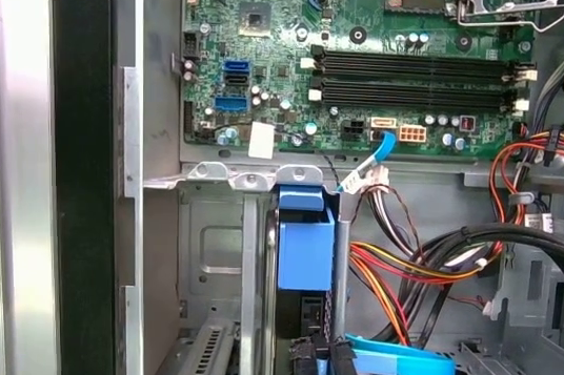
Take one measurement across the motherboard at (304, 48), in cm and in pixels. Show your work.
Real size ≈ 24.6 cm
Endpoints: (181, 44), (531, 57)
Apparent size = sqrt((531 - 181)^2 + (57 - 44)^2) = 350 px
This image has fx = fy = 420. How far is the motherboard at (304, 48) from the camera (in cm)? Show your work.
Depth = focal length * real size / apparent size = 420 * 24.6 / 350 = 29.5 cm
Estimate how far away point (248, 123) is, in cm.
29.0
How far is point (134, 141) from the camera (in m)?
0.144
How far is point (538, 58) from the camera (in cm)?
30.4
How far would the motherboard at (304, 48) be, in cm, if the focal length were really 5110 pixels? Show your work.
Depth = focal length * real size / apparent size = 5110 * 24.6 / 350 = 359.2 cm
